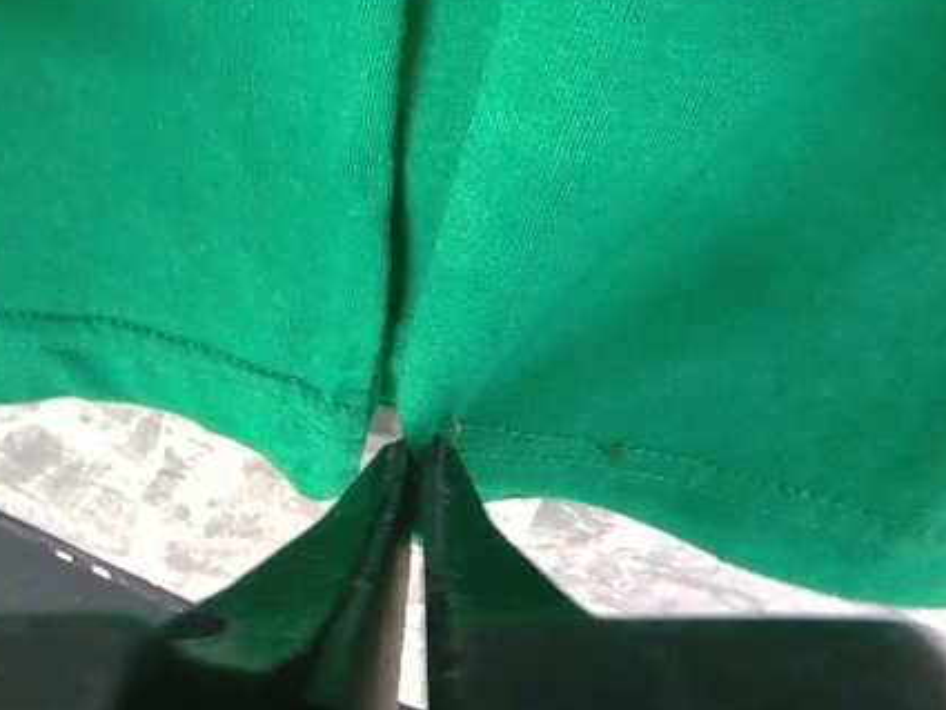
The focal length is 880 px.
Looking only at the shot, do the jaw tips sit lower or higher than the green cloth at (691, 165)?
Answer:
lower
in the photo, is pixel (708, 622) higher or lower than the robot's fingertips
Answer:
lower
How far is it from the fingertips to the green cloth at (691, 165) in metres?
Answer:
0.066 m
